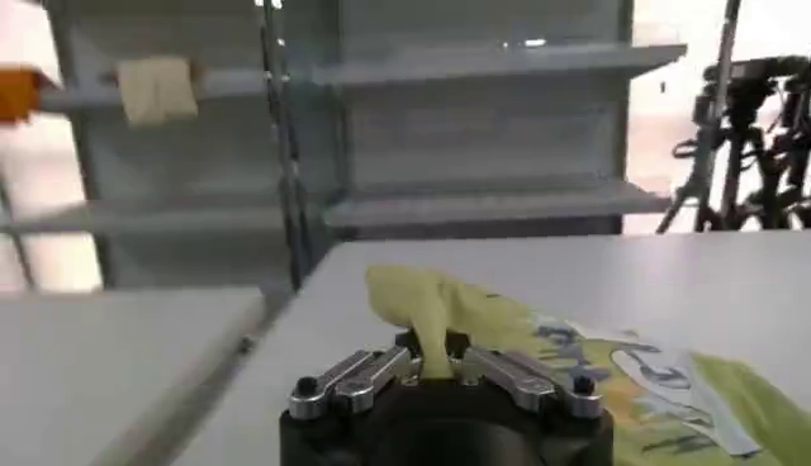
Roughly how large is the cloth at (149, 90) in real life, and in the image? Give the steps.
Real size ≈ 18.4 cm
Endpoints: (122, 95), (191, 84)
Size in pixels = sqrt((191 - 122)^2 + (95 - 84)^2) = 70 px
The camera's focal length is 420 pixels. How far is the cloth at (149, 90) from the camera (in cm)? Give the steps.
Depth = focal length * real size / size in pixels = 420 * 18.4 / 70 = 110.4 cm
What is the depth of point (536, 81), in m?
1.340
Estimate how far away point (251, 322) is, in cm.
44.0
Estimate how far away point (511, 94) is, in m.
1.354
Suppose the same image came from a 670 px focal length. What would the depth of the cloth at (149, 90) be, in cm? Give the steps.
Depth = focal length * real size / size in pixels = 670 * 18.4 / 70 = 176.1 cm
